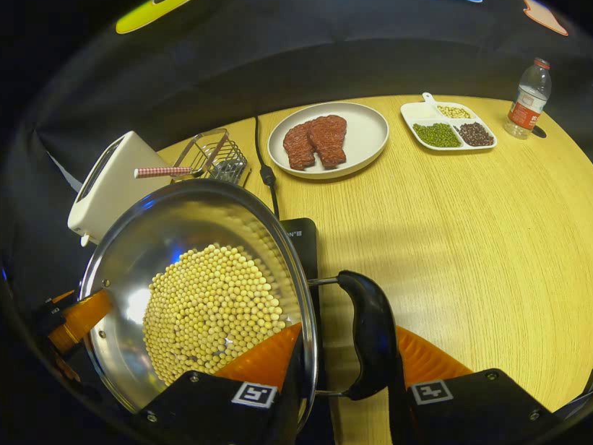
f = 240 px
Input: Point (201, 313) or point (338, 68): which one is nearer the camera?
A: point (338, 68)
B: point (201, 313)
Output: B
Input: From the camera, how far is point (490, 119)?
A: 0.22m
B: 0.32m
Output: B
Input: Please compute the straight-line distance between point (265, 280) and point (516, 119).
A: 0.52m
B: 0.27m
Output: A
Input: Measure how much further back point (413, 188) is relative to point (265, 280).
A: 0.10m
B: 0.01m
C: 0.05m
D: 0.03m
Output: A
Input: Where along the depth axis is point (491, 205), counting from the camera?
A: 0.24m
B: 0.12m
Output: A
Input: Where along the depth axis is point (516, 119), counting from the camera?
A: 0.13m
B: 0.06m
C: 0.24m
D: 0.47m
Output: C
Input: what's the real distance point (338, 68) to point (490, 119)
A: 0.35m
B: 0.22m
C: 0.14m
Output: A
